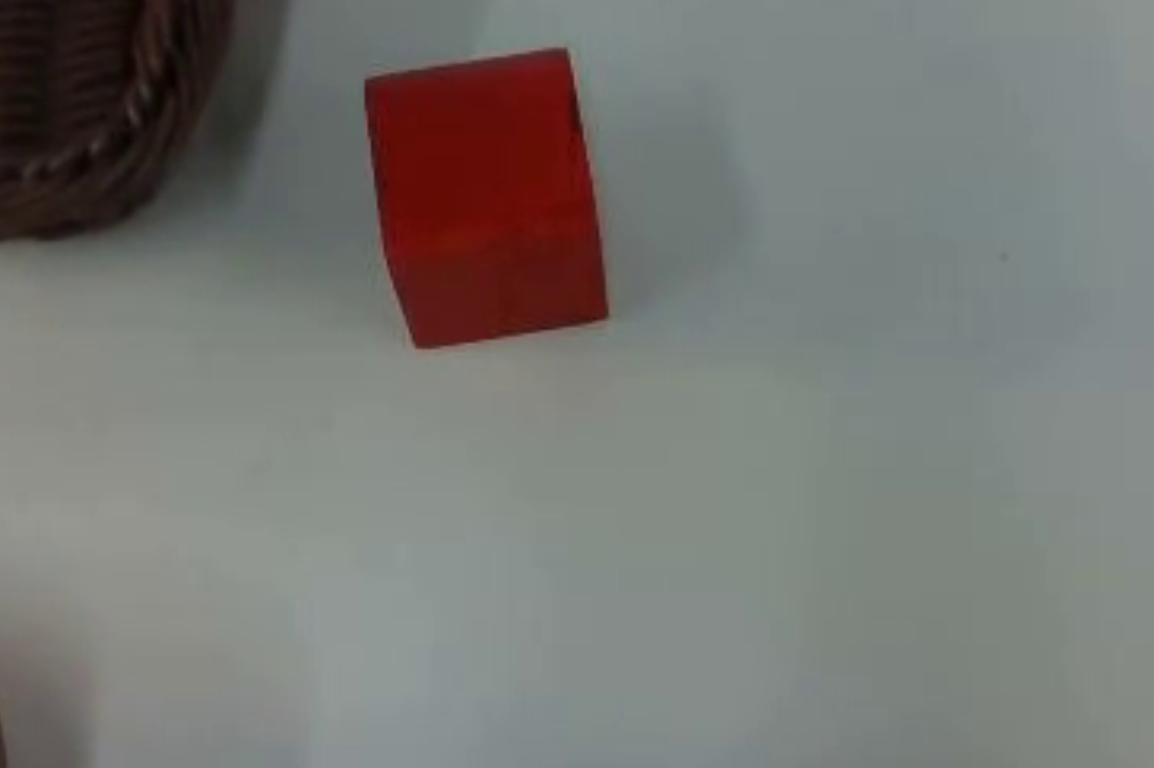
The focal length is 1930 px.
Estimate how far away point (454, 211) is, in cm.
43.8
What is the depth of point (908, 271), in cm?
48.2
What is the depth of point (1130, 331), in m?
0.473
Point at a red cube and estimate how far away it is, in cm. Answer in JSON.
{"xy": [486, 195], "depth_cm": 43.9}
